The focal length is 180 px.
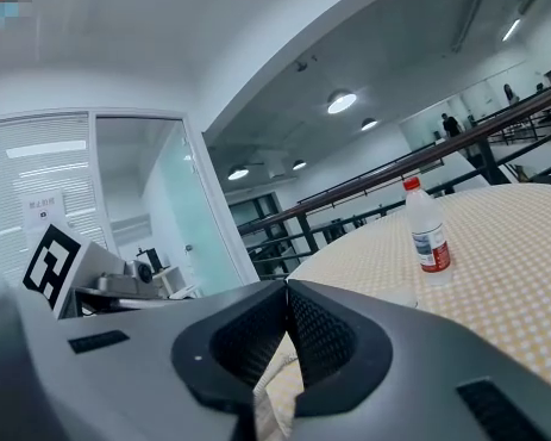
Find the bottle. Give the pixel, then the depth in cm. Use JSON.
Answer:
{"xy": [426, 233], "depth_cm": 27.4}

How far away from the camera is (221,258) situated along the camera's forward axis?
1.824 meters

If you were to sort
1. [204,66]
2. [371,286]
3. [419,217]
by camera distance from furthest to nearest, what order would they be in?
[204,66]
[371,286]
[419,217]

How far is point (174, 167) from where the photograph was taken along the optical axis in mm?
1753

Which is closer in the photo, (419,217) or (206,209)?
(419,217)

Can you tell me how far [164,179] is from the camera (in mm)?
1682

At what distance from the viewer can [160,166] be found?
164.3 cm

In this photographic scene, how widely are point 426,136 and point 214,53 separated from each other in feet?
20.288

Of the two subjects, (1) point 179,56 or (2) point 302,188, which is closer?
(1) point 179,56

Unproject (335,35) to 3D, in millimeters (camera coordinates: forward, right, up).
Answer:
(1925, 952, 3009)

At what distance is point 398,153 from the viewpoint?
4.735 meters

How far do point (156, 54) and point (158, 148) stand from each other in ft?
4.377

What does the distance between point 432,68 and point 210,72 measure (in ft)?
18.773

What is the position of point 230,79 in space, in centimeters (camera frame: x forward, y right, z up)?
(142.3, -47.2, 136.8)

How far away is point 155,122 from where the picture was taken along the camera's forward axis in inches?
59.41

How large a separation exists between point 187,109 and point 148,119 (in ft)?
1.585

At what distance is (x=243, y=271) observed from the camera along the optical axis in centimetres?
180.4

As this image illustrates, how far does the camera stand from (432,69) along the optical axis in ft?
9.189
